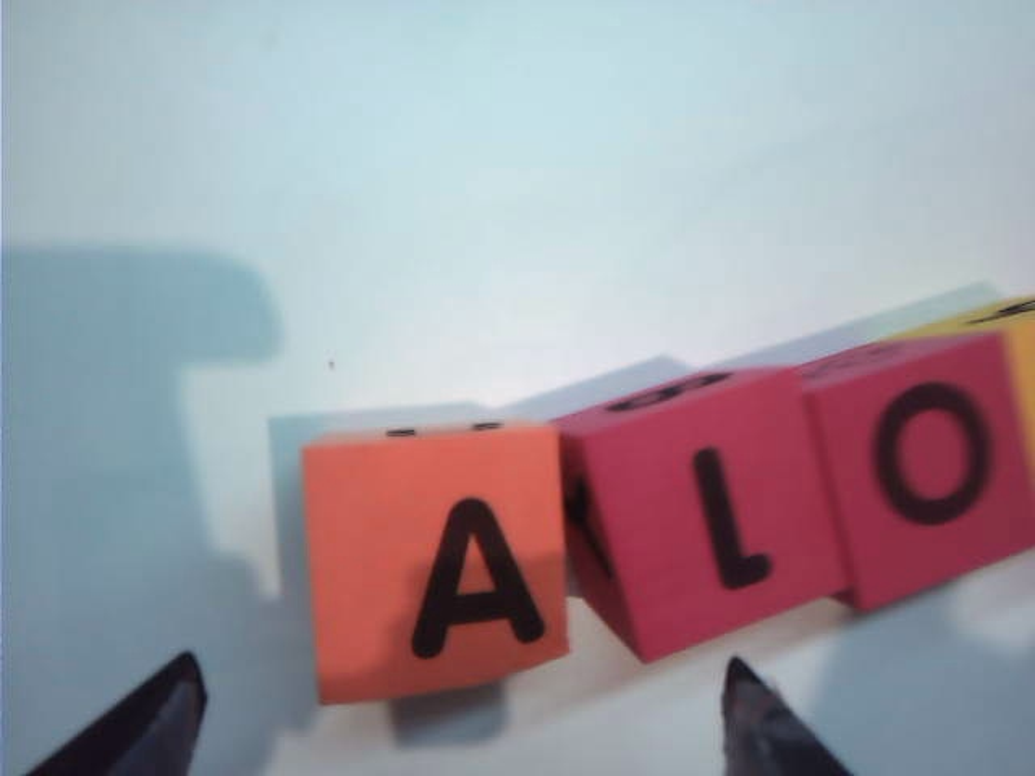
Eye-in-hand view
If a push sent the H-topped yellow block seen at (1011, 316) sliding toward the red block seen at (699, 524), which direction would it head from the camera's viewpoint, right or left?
left

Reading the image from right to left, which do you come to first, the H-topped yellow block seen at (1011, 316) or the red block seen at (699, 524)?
the H-topped yellow block

